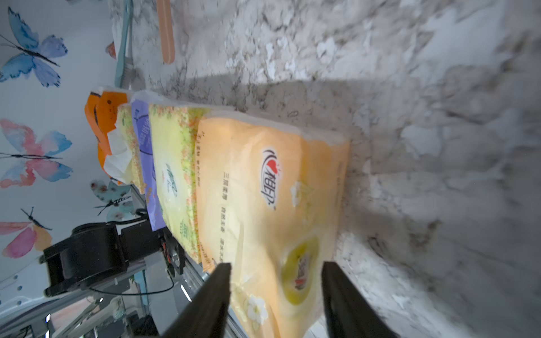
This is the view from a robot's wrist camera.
Question: Would the hand remain short of the light orange tissue pack at 271,168 following a 28 mm forward move along its axis? (Y/N)
Answer: N.

Question: In the wrist-mounted camera's frame, is an up or a down shift needed to point at the light orange tissue pack at 271,168?
Answer: Up.

Question: Compute the lateral displacement of the light orange tissue pack at 271,168 from the center of the fingertips.
Answer: 1 mm left.

